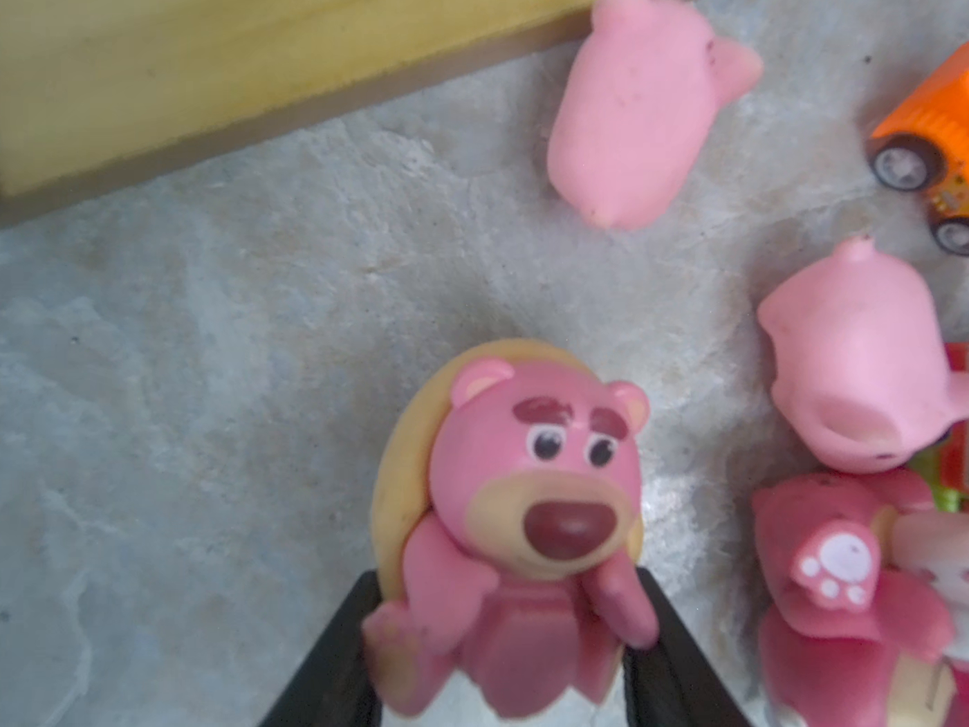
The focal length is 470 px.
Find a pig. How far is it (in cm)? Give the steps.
Location: (656, 72)
Endpoints: (572, 66), (697, 154)
Size in the image = sqrt((697 - 572)**2 + (154 - 66)**2) = 153 px
Actual size ~ 3.0 cm
Depth = focal length * actual size / size in the image = 470 * 3.0 / 153 = 9.2 cm
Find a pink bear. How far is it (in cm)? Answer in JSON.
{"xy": [826, 516], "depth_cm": 9.1}
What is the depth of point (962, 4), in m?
0.118
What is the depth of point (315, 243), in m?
0.109
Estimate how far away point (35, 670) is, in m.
0.107
